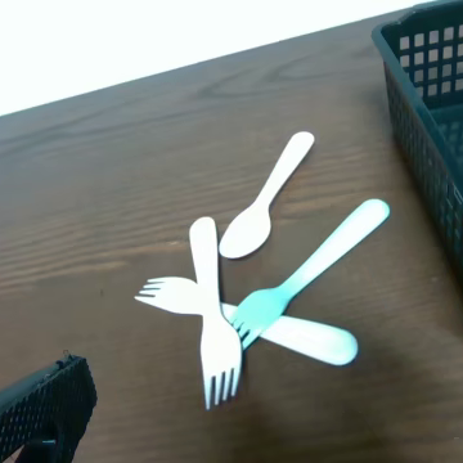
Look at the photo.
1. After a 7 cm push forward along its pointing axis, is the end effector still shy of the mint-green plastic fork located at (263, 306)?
Yes.
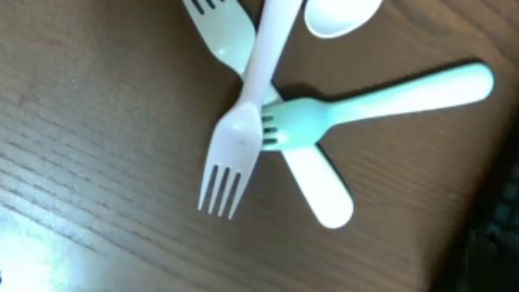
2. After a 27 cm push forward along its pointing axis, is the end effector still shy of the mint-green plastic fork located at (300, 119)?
No.
